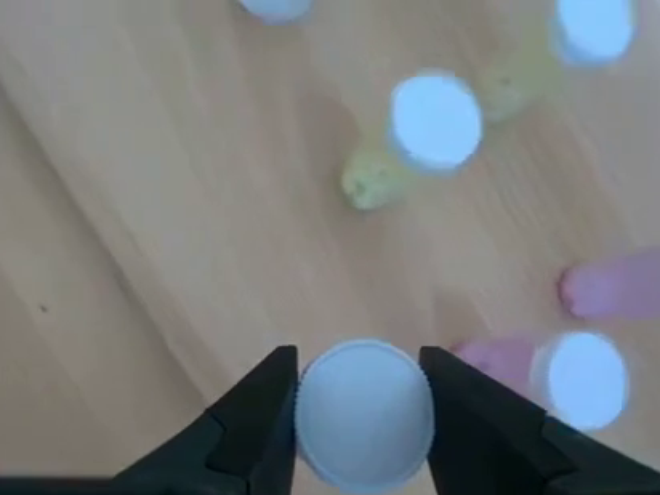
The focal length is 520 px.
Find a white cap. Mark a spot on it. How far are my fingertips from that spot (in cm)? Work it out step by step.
Where the fingertips would meet: pixel (364, 374), depth ≈ 10.9 cm
White cap: pixel (366, 410), depth ≈ 9.4 cm
Forward = object depth - fingertip depth = 9.4 - 10.9 = -1.5 cm
Right of the fingertips ≈ -0.1 cm
Down from the fingertips ≈ 0.4 cm
Total distance = sqrt(forward^2 + right^2 + down^2) = sqrt((-1.5)^2 + (-0.1)^2 + 0.4^2) = 1.6 cm
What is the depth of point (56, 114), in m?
0.18
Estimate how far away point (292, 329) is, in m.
0.19
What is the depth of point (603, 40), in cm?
15.7
